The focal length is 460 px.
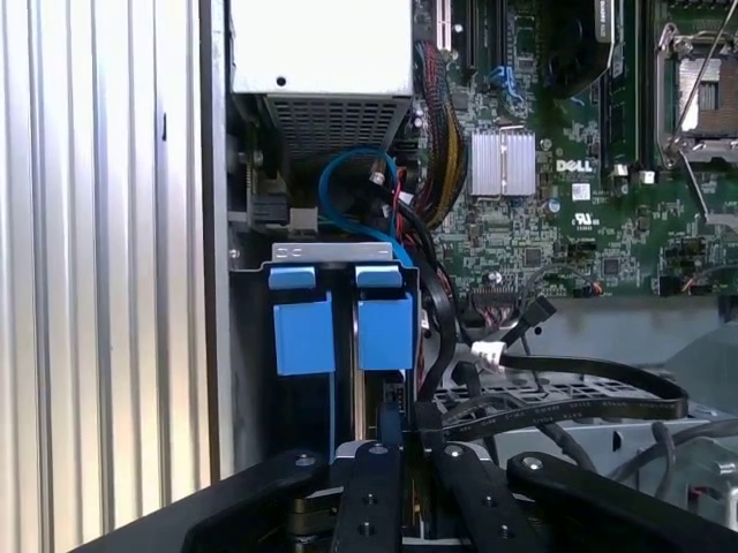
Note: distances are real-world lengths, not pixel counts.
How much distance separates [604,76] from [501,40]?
77 mm

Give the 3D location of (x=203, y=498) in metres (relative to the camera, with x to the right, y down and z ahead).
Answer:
(-0.034, 0.044, 0.092)

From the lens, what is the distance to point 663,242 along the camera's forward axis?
323 mm

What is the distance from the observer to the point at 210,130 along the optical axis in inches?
5.83

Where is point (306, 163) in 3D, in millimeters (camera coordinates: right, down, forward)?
(-33, -62, 237)

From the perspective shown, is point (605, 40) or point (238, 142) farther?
point (605, 40)

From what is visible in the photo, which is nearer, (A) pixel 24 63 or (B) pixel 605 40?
(B) pixel 605 40

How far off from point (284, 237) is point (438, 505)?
5.73 inches

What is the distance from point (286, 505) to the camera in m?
0.10

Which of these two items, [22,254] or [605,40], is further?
[22,254]

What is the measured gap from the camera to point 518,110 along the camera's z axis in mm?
308

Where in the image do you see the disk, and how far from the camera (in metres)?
(383,328), 0.168 metres

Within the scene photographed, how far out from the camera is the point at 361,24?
156mm

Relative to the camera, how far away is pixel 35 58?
11.85 inches

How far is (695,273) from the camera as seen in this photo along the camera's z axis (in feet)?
1.06

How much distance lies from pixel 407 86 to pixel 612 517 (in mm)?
138

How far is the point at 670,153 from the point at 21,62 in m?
0.45

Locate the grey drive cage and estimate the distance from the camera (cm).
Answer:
(336,249), 16.7 cm

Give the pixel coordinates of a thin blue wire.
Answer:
[332, 403]

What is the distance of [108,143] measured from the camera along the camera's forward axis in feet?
1.01
